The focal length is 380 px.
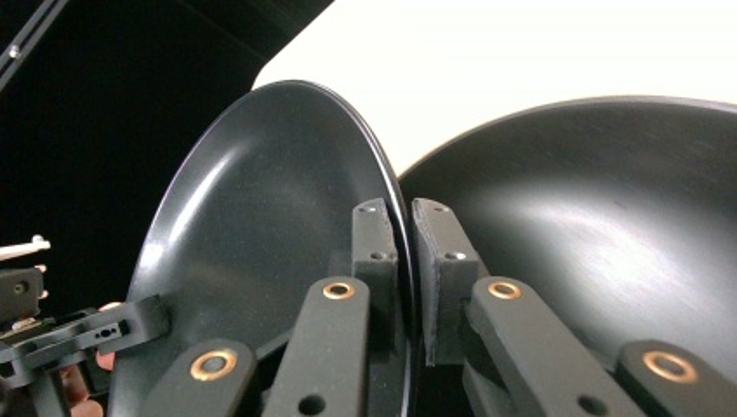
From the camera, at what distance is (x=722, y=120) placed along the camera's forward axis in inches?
3.89

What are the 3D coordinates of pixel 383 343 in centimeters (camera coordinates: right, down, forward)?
(0.3, 2.8, 7.9)

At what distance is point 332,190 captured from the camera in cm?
16.6

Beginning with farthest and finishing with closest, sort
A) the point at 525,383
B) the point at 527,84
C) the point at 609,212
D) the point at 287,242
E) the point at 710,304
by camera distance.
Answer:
the point at 527,84
the point at 287,242
the point at 609,212
the point at 710,304
the point at 525,383

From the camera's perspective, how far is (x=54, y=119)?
2.348ft

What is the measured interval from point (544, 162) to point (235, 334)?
0.17m

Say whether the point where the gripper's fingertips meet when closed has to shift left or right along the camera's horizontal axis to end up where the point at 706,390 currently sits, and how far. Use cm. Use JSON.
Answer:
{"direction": "right", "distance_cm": 3.4}

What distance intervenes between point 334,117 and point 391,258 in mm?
99

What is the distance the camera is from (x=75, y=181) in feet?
2.49

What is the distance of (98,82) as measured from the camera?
734 millimetres

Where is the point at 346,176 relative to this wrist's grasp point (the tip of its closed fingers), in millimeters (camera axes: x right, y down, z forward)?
(-18, -20, 46)

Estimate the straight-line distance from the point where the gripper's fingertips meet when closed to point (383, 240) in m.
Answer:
0.03

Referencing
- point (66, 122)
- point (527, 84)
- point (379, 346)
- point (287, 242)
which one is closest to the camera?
point (379, 346)

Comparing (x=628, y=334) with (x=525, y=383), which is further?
(x=628, y=334)

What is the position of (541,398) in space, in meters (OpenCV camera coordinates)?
(0.022, 0.024, 0.047)

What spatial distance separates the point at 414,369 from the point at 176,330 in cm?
18.5

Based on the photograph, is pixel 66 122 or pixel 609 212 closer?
pixel 609 212

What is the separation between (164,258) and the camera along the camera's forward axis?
239 millimetres

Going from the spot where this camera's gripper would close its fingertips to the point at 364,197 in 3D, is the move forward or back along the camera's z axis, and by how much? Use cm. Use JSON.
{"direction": "forward", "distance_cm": 3.2}

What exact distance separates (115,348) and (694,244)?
27.0 centimetres

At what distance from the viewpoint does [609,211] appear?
5.61 inches

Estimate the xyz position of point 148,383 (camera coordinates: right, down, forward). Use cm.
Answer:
(-12.9, 10.3, 22.1)

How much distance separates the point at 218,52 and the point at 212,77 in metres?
0.05

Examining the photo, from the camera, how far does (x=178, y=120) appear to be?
821 mm

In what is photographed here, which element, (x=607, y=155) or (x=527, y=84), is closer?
(x=607, y=155)

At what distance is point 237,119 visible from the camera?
0.21 metres
